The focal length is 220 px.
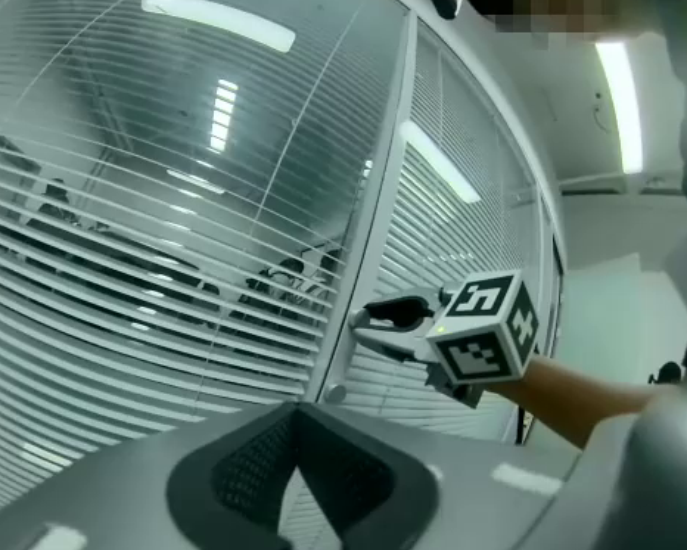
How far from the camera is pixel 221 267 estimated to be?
24.8cm

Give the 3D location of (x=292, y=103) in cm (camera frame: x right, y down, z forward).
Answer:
(-7.0, -27.6, 30.8)

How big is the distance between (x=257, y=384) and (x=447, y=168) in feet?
1.99

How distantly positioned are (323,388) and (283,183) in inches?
11.95

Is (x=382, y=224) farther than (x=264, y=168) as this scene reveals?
Yes

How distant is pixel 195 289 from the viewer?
226 millimetres

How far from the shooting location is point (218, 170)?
24.5 cm

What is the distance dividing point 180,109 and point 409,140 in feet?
1.38

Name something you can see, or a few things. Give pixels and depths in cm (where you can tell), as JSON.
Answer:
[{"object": "knob", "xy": [335, 395], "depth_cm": 30.3}, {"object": "slats", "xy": [49, 291]}]

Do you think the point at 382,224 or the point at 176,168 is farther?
the point at 382,224

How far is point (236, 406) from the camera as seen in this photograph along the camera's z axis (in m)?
0.24

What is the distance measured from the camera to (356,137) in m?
0.37

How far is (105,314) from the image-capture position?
16.3 centimetres

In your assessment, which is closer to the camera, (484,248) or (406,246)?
(406,246)

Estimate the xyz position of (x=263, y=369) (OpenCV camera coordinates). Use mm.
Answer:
(-105, 127, 268)

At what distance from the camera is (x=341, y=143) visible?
355 mm

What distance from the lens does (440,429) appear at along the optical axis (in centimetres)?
50.0

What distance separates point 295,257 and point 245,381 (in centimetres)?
18.3
